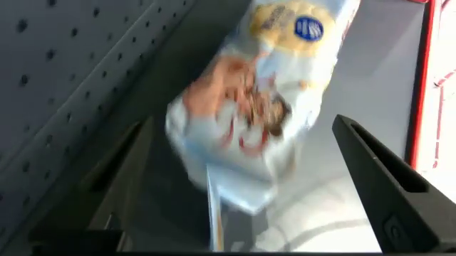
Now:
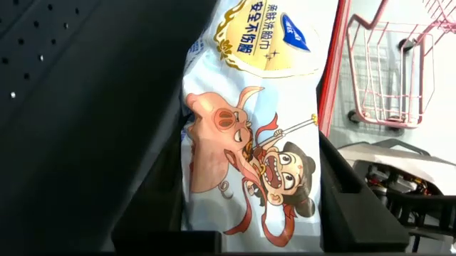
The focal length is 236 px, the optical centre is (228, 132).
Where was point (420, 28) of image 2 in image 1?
[439, 72]
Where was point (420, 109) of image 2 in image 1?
[435, 154]
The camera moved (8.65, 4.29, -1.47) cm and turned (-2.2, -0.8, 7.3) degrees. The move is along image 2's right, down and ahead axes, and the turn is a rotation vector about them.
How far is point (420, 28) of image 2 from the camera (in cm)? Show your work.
In image 1: (439, 72)
Lens distortion: small
With the camera's turn undone = (439, 72) rotated by (2.2, 0.8, -7.3) degrees = (438, 34)
Shift in x = 438 - 420 = 18 px
Pixels from centre = 438 - 228 = 210 px
Depth = (focal length · move right - pixels from centre · move ahead) / shift = (236 · 8.65 - 210 · (-1.47)) / 18 = (2041.4 - (-308.7)) / 18 = 2350.1 / 18 = 130.6 cm
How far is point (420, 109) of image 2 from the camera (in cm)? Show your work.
In image 1: (435, 154)
Lens distortion: small
With the camera's turn undone = (435, 154) rotated by (2.2, 0.8, -7.3) degrees = (441, 118)
Shift in x = 441 - 420 = 21 px
Pixels from centre = 441 - 228 = 213 px
Depth = (focal length · move right - pixels from centre · move ahead) / shift = (236 · 8.65 - 213 · (-1.47)) / 21 = (2041.4 - (-313.11)) / 21 = 2354.51 / 21 = 112.1 cm
